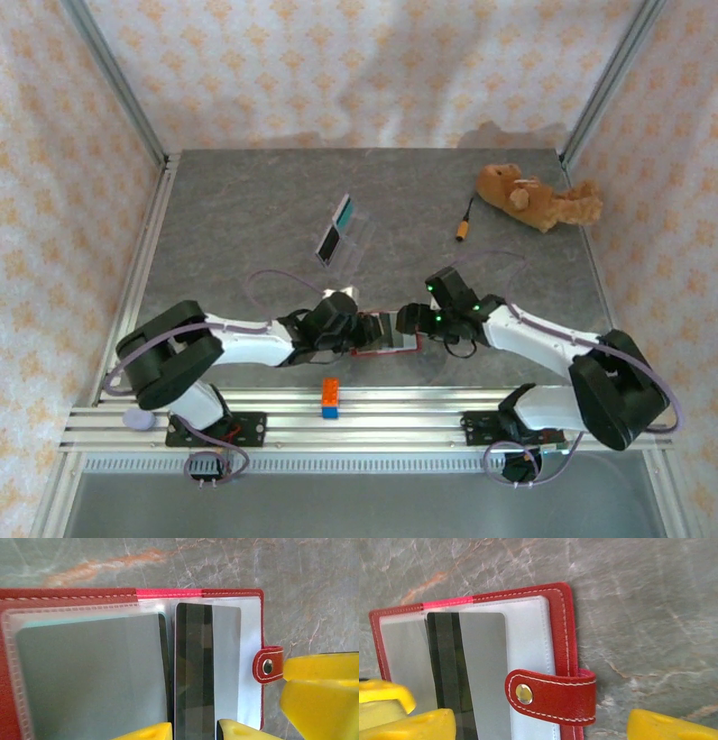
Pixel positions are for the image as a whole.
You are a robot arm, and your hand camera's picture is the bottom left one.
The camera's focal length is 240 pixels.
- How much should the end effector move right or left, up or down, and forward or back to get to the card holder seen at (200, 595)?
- The card holder seen at (200, 595) is 0.3 centimeters to the right, 4.0 centimeters up and 5.8 centimeters forward.
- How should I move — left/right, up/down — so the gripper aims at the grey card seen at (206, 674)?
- Move 0.6 centimeters to the right and 0.4 centimeters up.
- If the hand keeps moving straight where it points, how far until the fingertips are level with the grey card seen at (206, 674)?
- Roughly 3.5 centimeters ahead of the tips.
